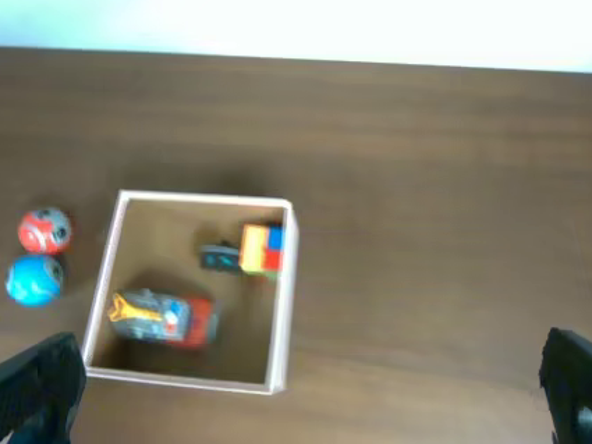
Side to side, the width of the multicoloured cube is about 46 mm.
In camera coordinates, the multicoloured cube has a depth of 513 mm.
